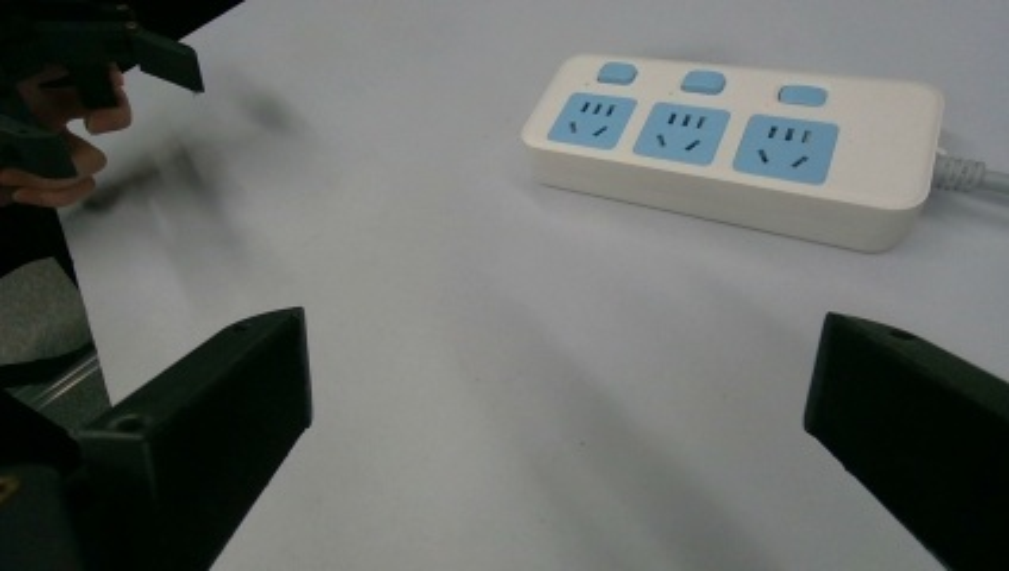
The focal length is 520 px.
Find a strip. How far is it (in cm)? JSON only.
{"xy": [734, 146], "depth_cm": 21.5}
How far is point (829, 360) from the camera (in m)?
0.088
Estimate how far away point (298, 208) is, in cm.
31.1
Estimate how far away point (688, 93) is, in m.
0.238
